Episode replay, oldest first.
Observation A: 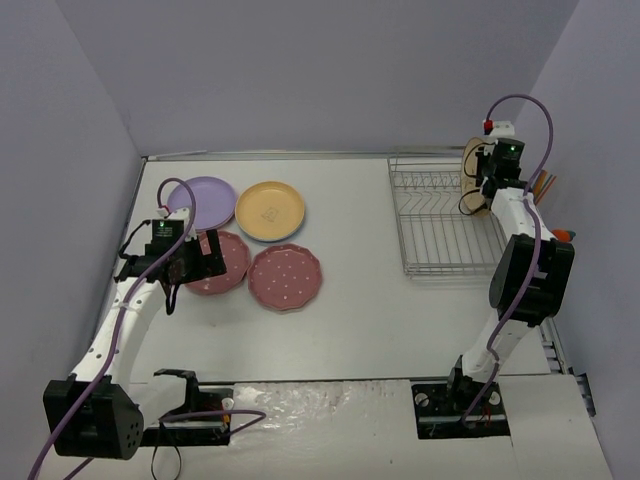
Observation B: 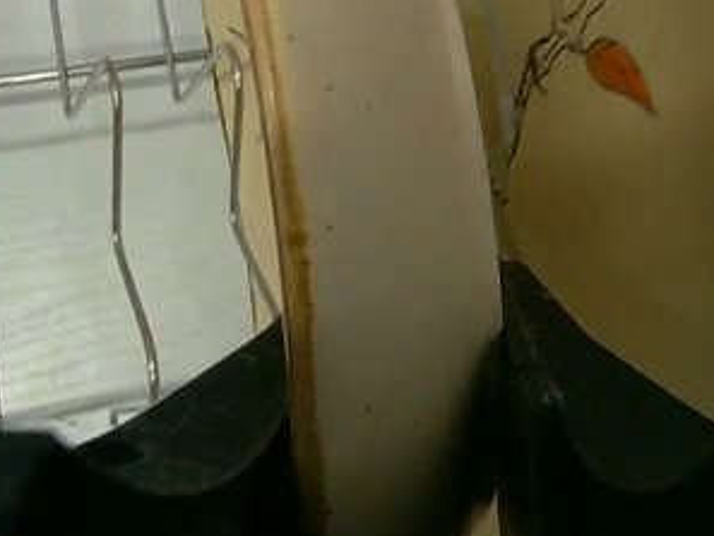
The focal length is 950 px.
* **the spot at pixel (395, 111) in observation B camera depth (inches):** 4
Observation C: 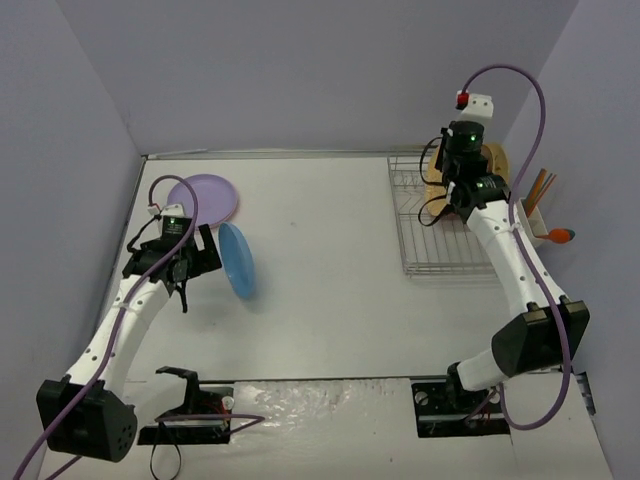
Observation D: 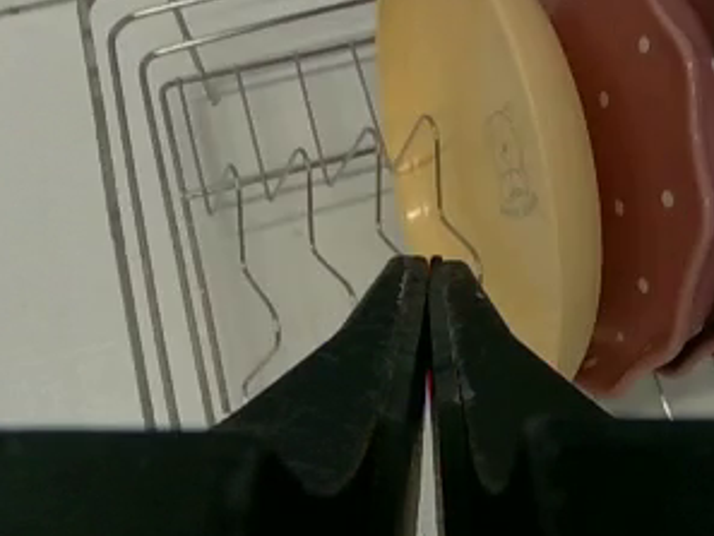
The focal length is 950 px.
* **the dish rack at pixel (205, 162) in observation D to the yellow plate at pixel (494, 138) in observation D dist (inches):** 7
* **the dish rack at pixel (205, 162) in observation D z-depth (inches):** 19
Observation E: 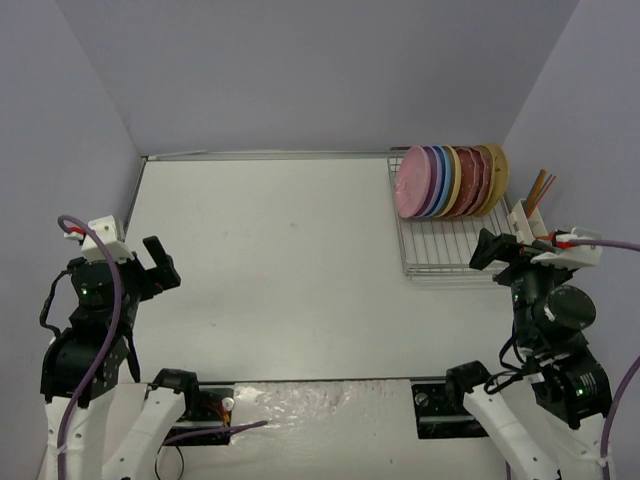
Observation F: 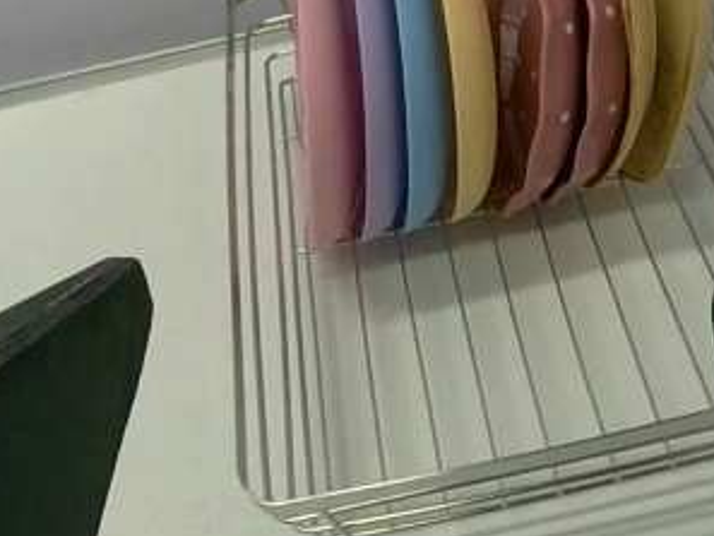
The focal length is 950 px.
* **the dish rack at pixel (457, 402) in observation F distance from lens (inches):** 22
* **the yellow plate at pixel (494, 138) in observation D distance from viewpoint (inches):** 14
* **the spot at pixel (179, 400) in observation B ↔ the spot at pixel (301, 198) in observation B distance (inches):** 1
